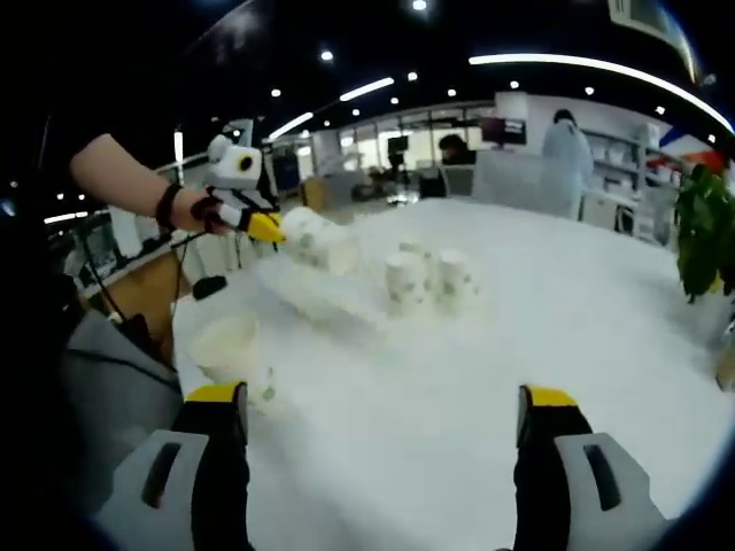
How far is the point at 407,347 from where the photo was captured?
11.58 inches

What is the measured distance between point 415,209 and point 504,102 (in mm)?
4638

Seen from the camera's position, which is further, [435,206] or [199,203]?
[435,206]

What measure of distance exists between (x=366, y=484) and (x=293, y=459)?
0.231ft

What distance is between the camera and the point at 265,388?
0.189 meters

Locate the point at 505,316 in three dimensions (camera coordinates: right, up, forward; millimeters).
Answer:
(183, -53, 320)

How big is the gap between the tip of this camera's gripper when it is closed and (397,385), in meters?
0.128

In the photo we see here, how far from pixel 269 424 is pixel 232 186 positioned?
0.307 m

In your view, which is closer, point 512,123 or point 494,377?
point 494,377

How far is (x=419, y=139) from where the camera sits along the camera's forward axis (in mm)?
4980

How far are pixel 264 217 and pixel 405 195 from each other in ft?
16.686

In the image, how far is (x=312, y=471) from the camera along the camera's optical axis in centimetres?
15.6

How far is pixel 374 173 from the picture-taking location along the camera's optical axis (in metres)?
5.186

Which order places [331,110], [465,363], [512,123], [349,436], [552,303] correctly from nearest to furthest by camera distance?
[349,436], [465,363], [552,303], [512,123], [331,110]

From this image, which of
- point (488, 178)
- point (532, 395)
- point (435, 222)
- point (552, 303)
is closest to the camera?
point (532, 395)

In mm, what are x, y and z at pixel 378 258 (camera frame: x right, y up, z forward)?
(-4, 48, 554)

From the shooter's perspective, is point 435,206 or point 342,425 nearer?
point 342,425

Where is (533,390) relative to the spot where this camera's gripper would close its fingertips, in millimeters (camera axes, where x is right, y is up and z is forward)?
(57, 6, -42)

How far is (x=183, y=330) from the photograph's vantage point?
358 millimetres

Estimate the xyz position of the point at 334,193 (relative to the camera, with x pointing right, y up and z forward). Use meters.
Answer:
(-1.002, 1.920, 5.116)

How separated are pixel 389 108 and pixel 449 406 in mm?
6115

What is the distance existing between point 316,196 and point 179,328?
16.960 ft

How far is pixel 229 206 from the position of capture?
0.262 metres

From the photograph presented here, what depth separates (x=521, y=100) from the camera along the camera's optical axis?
316.0 cm

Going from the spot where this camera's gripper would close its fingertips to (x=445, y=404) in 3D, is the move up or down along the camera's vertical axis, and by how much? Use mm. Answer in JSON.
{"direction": "down", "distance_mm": 67}

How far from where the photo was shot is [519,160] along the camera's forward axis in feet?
2.834

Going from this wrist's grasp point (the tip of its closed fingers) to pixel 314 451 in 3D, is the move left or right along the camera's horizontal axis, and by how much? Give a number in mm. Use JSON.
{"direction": "left", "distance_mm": 71}
